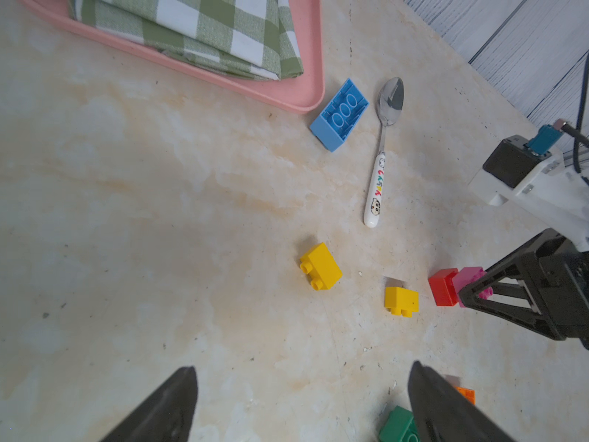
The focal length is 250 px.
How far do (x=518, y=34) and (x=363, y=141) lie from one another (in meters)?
0.417

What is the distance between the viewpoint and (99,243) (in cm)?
14.7

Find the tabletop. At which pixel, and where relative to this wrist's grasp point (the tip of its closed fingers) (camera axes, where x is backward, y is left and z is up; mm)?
[127, 230], offset (-63, 105, 50)

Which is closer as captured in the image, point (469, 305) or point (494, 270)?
point (494, 270)

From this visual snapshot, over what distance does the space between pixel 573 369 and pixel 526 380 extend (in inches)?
7.64

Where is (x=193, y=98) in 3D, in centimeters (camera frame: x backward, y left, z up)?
(-19.3, 7.6, 8.6)

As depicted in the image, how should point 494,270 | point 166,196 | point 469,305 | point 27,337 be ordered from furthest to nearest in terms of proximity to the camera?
point 469,305 > point 494,270 > point 166,196 > point 27,337

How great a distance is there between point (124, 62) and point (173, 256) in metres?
0.129

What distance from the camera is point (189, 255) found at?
0.168 metres

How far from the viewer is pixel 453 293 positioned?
26.7cm

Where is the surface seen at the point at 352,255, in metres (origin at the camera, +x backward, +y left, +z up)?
(-0.237, -0.056, -0.032)

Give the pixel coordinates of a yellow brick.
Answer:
(320,266)

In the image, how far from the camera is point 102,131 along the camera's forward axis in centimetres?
16.0

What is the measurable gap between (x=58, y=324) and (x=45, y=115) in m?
0.111

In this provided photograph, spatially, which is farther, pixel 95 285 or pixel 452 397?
pixel 95 285

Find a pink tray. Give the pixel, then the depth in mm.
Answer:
(300,104), 241 mm

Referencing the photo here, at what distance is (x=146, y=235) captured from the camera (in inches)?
6.26

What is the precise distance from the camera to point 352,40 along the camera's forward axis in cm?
30.9

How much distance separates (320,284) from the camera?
0.199 meters

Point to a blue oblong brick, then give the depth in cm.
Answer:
(339, 114), 23.7 cm

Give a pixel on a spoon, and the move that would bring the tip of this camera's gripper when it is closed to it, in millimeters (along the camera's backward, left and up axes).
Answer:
(379,172), offset (-175, -90, 103)

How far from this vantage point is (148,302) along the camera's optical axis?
0.496 ft
